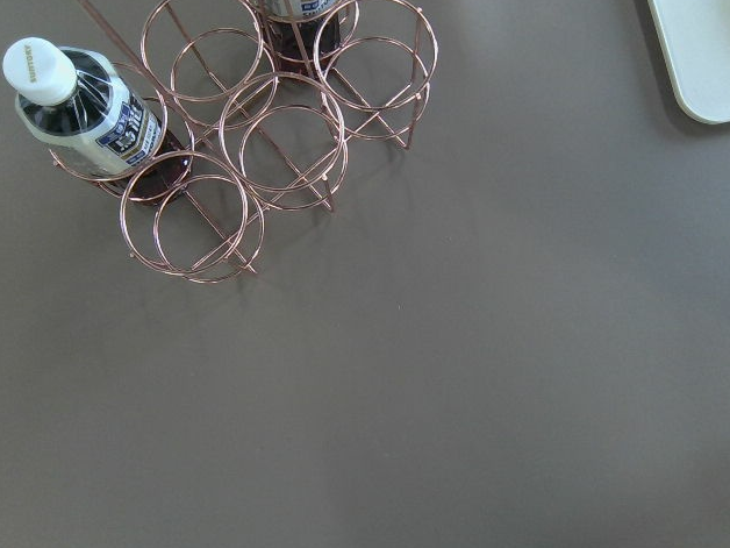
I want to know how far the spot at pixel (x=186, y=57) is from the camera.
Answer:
50.5 centimeters.
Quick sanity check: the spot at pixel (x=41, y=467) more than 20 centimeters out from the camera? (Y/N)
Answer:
Y.
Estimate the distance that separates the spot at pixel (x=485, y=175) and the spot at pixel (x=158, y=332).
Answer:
32.2 centimeters.
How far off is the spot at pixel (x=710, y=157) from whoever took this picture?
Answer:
48.6 centimeters.
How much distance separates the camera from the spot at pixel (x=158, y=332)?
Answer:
47.7 centimeters.
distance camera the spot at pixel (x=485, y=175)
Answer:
48.8 centimeters.
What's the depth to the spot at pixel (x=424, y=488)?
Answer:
45.9 centimeters.
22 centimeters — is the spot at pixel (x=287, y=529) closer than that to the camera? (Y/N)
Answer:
N.
